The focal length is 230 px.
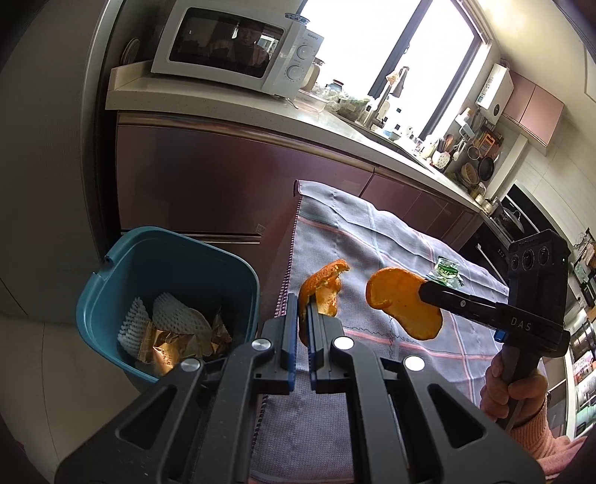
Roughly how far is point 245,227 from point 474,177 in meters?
2.211

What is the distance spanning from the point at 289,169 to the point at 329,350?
1.780 feet

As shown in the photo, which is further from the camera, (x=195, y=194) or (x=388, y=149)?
(x=388, y=149)

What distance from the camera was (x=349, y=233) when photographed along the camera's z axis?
32.6 cm

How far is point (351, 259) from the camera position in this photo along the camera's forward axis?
30.5 centimetres

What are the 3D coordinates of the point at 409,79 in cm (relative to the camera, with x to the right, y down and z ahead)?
(76.1, -112.6, 116.8)

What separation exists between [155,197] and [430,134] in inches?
78.26

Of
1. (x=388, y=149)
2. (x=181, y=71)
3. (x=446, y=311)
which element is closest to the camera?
(x=446, y=311)

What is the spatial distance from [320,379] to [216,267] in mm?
270

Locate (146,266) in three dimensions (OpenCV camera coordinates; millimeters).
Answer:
(-223, 37, 278)

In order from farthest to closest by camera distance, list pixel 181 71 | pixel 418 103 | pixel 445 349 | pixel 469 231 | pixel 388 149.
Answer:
pixel 469 231
pixel 418 103
pixel 388 149
pixel 181 71
pixel 445 349

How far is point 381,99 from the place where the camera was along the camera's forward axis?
1018mm

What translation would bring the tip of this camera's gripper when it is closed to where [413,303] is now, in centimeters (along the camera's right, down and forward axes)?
(9.4, 1.8, 3.9)

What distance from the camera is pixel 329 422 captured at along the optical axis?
139 millimetres

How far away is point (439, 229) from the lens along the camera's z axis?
1281 mm

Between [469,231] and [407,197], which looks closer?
[407,197]

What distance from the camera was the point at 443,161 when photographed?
5.070ft

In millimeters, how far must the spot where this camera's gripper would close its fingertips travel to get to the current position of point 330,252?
170

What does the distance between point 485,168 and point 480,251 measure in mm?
934

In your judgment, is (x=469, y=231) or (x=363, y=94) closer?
(x=363, y=94)

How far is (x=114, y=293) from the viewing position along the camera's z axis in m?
0.215

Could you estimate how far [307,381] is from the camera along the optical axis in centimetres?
16.1

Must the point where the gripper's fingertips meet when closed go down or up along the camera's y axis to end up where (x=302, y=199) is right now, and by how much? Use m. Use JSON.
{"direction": "up", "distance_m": 0.095}

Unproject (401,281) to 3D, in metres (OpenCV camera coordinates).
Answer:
(0.080, 0.032, 0.166)

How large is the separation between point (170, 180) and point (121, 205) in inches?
6.00

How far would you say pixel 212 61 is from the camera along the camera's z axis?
0.439 metres

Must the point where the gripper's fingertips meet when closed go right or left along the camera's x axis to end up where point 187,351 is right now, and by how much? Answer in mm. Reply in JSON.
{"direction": "left", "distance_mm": 166}
